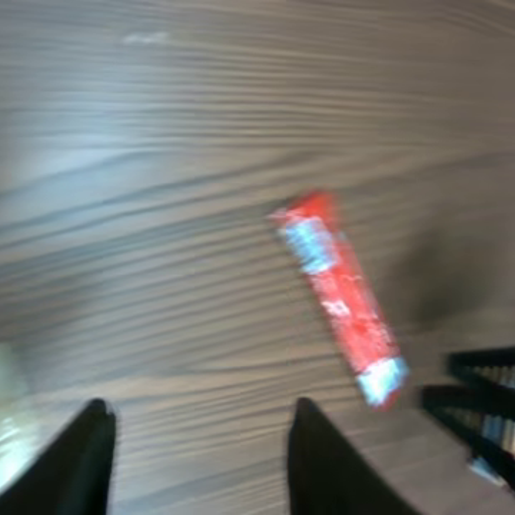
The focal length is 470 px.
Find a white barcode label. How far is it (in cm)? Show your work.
Location: (306, 236)
Edge pixels: (299, 222), (324, 271)
Size in pixels = √((324 − 299)² + (271 − 222)²) = 55 px
True size ≈ 3.6 cm
Distance = focal length × true size ÷ size in pixels = 470 × 3.6 ÷ 55 = 30.8 cm
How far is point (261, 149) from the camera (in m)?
0.263
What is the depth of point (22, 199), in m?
0.218
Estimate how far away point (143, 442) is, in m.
0.261
